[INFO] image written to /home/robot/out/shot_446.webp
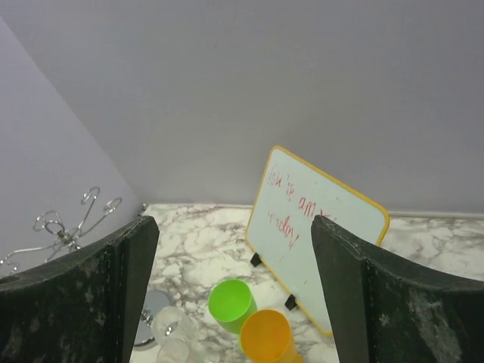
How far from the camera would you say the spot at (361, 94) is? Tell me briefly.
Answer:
Around 59.3 cm.
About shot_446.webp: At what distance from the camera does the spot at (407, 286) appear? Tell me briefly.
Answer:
Close to 6.0 cm.
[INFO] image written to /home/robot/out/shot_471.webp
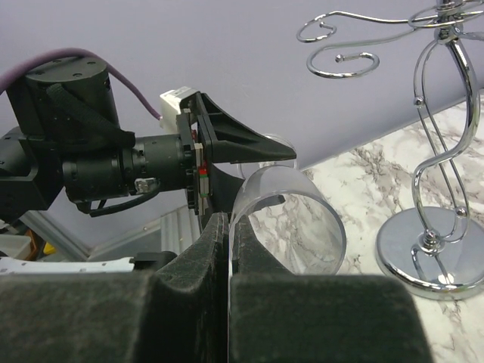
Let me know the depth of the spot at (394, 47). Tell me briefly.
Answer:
Roughly 59.5 cm from the viewpoint.
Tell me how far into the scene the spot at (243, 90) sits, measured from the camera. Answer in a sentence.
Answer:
I'd estimate 57.6 cm.
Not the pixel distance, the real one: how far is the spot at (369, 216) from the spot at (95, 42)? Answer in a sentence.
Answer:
The distance is about 53.9 cm.
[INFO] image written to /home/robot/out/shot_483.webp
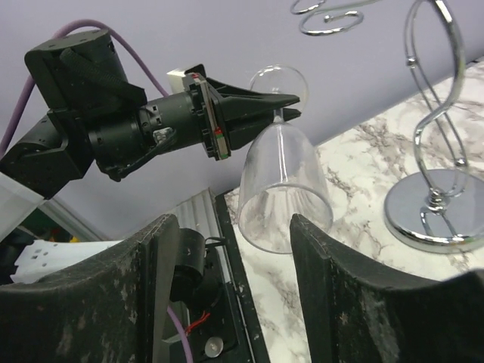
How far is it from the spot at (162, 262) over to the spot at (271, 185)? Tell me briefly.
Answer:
Around 7.3 cm.
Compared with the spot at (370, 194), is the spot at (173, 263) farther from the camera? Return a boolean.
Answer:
false
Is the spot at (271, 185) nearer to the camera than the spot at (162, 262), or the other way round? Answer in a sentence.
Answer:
It's the spot at (162, 262).
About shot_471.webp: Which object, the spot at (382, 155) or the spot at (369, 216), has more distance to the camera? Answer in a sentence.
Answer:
The spot at (382, 155) is further away.
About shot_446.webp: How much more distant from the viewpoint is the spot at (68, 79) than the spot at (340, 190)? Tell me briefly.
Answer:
Around 28.5 cm, I think.
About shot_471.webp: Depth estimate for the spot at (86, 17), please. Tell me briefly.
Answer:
Depth: 45.4 cm.
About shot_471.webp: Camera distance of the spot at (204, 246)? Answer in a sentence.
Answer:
The spot at (204, 246) sits about 9.9 cm away.
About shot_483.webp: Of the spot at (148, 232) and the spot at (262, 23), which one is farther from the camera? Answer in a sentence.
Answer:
The spot at (262, 23), it's more distant.
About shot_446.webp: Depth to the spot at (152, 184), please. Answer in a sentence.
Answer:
That's 106.8 cm.
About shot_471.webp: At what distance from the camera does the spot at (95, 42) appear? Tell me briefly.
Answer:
47.6 cm or so.
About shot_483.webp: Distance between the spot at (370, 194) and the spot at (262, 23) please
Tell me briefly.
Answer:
Close to 37.3 cm.
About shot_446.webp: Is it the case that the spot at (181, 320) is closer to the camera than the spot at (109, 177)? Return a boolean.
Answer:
true
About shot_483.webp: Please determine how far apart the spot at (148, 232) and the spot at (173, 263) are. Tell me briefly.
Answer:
roughly 3.5 cm
